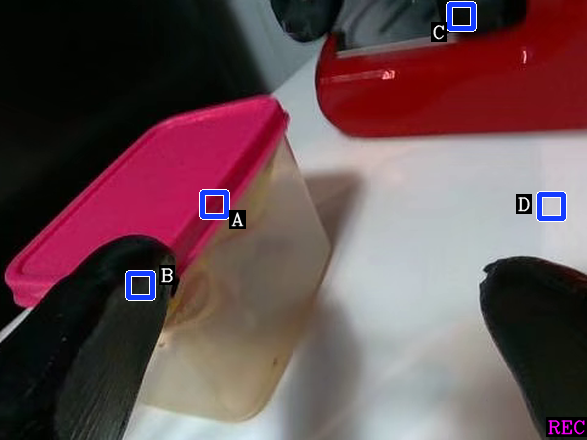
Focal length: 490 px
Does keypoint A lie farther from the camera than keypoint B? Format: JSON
{"estimate": true}
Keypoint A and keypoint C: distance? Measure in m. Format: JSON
{"estimate_m": 0.144}
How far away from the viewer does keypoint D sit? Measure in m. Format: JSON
{"estimate_m": 0.173}
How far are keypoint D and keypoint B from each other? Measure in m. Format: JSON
{"estimate_m": 0.148}
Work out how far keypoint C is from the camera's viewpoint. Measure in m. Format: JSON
{"estimate_m": 0.207}
